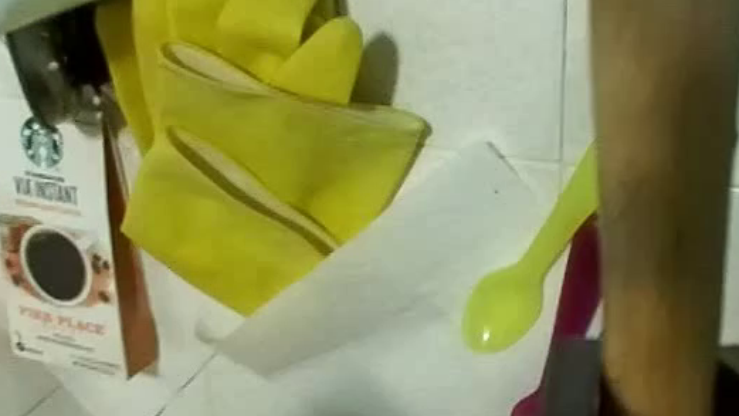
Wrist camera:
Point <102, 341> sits 613mm from the camera.
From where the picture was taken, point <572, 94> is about 455mm away.
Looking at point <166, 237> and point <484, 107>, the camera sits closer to point <484, 107>.
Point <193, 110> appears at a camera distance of 494mm.
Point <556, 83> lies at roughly 457mm from the camera.
